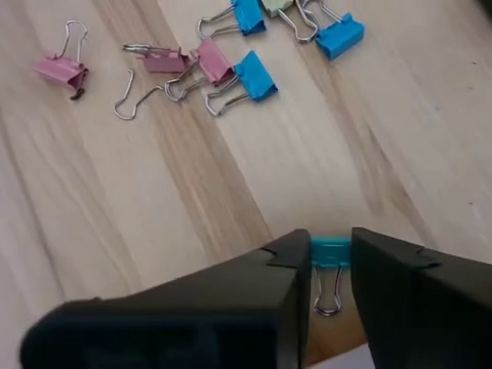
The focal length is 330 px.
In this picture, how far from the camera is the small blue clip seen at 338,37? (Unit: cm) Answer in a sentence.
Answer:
The z-distance from the camera to the small blue clip seen at 338,37 is 11.1cm.
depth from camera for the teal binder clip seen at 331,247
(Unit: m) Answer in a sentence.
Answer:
The teal binder clip seen at 331,247 sits 0.101m from the camera.
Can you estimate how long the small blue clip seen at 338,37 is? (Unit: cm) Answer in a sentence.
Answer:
Measured along its longest side, the small blue clip seen at 338,37 is about 1.5cm.
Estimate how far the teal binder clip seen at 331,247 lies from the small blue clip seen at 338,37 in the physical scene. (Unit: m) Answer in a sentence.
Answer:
Measured in 3D, the distance from the small blue clip seen at 338,37 to the teal binder clip seen at 331,247 is 0.070m.
